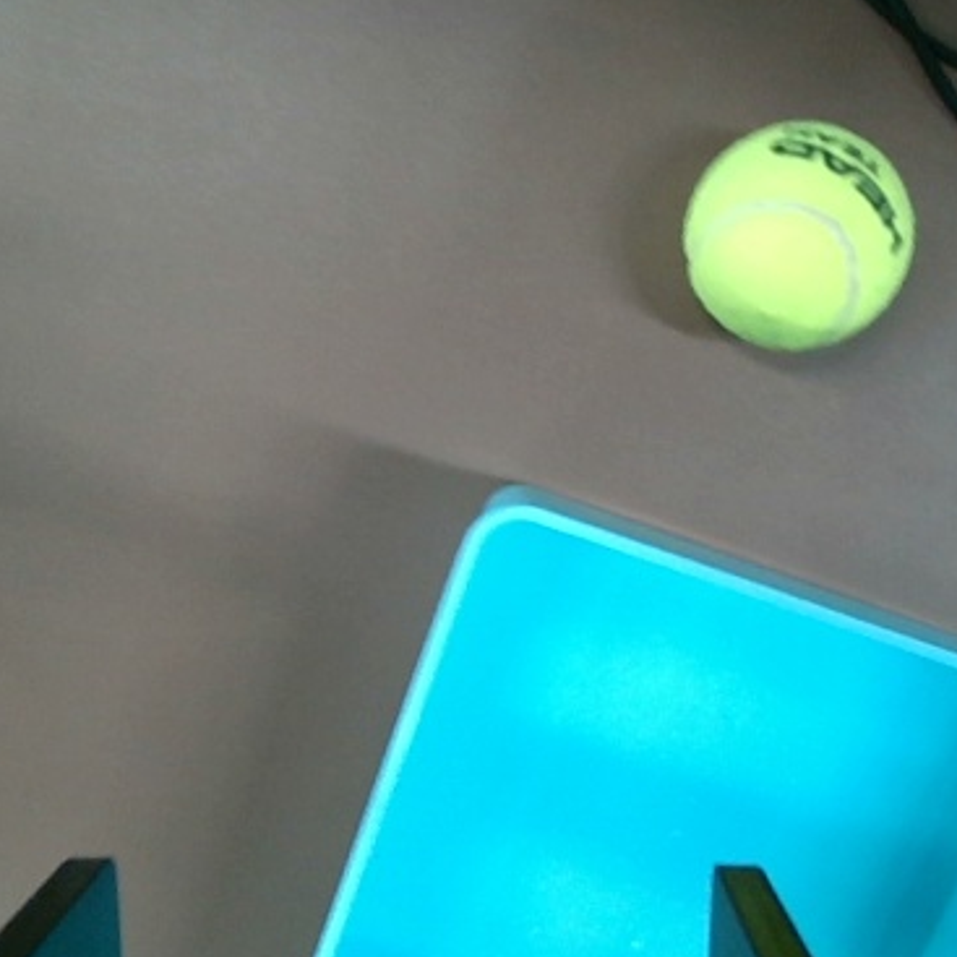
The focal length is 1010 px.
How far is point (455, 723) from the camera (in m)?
0.370
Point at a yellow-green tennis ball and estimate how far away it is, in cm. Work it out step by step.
Location: (801, 215)
Opposite edges: (716, 317), (880, 153)
Apparent size = sqrt((880 - 716)^2 + (317 - 153)^2) = 232 px
True size ≈ 6.4 cm
Distance from the camera = focal length * true size / apparent size = 1010 * 6.4 / 232 = 27.9 cm
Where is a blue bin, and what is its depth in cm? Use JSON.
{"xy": [637, 710], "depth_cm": 37.1}
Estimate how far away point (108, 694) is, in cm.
36.5
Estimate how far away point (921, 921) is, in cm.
39.0
